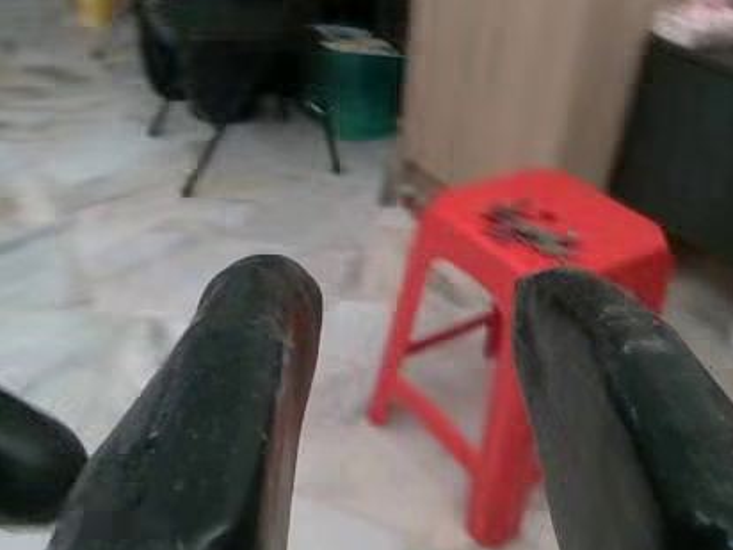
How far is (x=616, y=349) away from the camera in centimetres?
7.1

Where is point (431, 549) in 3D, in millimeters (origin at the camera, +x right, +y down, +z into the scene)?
(96, 399, 1039)

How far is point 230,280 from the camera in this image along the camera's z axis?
0.286 ft

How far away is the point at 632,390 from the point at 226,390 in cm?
3.7

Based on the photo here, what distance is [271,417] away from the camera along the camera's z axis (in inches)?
2.48

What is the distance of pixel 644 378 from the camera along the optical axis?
6.6cm

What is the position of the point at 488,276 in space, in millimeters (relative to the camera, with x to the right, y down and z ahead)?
(157, 1, 911)

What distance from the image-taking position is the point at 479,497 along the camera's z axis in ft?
3.345

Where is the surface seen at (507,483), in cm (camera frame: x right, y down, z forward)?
(19.7, 28.8, 98.4)

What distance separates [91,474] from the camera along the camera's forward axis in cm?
6.1

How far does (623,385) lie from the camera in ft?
0.219

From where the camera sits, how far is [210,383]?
6.5 cm

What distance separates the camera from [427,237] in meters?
1.003
